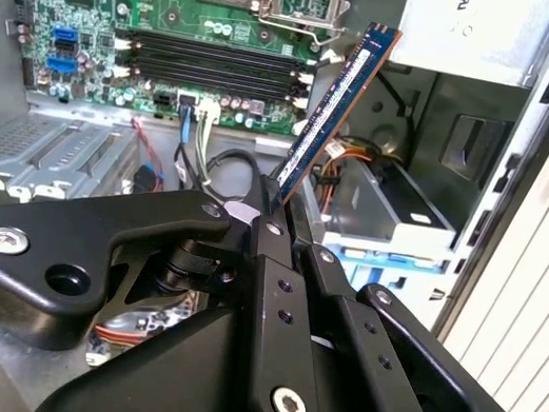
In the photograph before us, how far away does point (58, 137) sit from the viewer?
12.85 inches

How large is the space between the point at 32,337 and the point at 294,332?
0.046 meters

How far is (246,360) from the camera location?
7.2 centimetres

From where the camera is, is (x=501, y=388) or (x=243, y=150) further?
(x=501, y=388)

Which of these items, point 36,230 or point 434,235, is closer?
point 36,230

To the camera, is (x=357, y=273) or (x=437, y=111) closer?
(x=357, y=273)

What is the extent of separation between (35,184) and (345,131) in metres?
0.263

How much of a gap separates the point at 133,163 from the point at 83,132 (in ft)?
0.157

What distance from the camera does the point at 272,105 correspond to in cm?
37.1

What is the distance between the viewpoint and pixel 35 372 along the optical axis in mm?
62

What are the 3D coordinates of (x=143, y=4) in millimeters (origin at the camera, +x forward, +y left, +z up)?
(328, 103, 159)

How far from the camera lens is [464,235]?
26.9cm

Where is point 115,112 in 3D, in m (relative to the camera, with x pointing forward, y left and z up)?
(0.373, 0.144, 0.085)

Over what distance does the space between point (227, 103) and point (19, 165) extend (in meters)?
0.167

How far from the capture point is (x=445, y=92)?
14.09 inches

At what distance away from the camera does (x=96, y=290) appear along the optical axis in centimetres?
6.7

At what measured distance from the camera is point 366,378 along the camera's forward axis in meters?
0.077
